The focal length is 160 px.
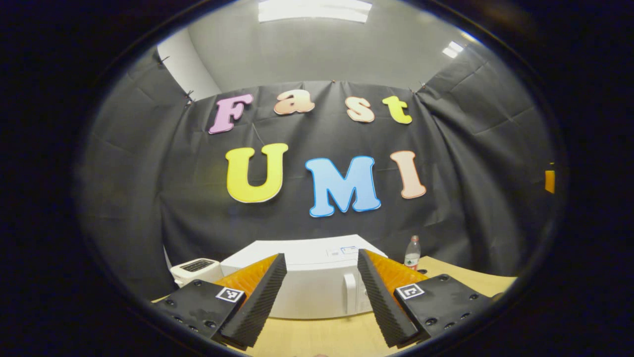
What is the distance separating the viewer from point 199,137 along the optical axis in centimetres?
78.2

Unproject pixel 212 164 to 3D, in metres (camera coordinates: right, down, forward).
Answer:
(-0.577, -0.105, 0.732)

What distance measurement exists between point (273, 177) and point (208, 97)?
105.7cm

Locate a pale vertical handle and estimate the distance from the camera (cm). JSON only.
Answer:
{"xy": [350, 293], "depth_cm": 27.6}

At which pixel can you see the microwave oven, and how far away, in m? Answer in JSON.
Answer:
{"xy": [317, 282], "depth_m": 0.301}

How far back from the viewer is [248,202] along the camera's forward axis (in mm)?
694

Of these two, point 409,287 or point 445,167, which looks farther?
point 445,167

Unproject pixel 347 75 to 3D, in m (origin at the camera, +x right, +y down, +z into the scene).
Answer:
(0.464, -1.807, 1.847)

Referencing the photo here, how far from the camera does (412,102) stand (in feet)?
3.39

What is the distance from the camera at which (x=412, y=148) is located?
88.3cm

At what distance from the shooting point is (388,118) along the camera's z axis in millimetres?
939

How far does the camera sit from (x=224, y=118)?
0.85 metres

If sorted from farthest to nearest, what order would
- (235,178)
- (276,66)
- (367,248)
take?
(276,66), (235,178), (367,248)

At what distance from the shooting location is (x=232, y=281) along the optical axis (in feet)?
0.26

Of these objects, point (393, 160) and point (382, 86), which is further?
point (382, 86)

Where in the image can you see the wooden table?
(322, 337)

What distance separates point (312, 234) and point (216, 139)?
32.41 inches

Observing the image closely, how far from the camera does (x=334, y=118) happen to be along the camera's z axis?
892 millimetres

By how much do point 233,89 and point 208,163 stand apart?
229.2cm

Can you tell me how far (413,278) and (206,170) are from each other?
37.19 inches
